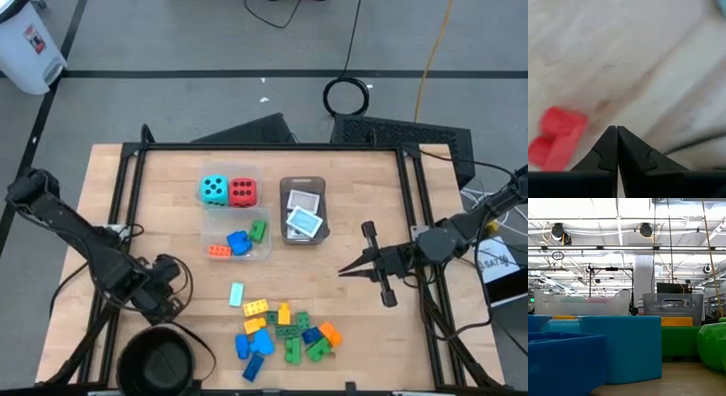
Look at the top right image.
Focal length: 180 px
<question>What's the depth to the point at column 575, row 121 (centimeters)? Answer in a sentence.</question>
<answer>Relative to the camera, the point at column 575, row 121 sits at a depth of 16.1 centimeters.</answer>
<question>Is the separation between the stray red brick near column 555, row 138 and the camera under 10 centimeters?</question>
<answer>no</answer>
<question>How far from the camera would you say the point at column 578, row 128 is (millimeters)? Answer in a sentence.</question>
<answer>The point at column 578, row 128 sits 160 millimeters from the camera.</answer>
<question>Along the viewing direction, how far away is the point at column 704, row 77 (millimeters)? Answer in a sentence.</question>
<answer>In camera coordinates, the point at column 704, row 77 has a depth of 204 millimeters.</answer>
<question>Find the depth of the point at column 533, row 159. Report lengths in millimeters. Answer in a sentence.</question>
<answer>From the lens, the point at column 533, row 159 is about 164 millimeters away.</answer>
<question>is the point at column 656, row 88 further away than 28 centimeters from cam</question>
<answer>no</answer>
